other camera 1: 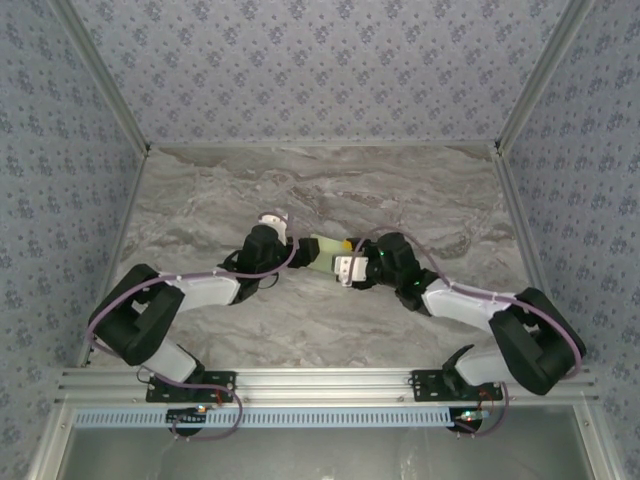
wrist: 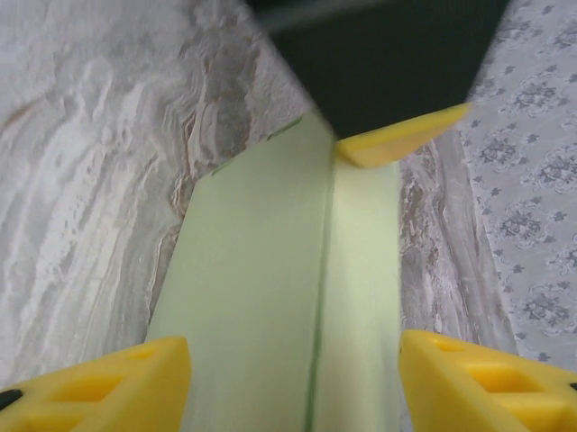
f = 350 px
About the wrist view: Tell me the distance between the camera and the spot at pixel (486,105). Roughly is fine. roughly 55 centimetres
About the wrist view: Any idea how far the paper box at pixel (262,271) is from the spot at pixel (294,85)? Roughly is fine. roughly 21 centimetres
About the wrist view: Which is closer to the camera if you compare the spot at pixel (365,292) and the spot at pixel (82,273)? the spot at pixel (365,292)
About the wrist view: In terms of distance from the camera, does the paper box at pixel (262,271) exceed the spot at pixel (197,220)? no
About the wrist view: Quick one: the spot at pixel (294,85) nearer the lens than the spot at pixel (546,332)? yes
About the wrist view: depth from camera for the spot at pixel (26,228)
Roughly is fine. roughly 14 centimetres
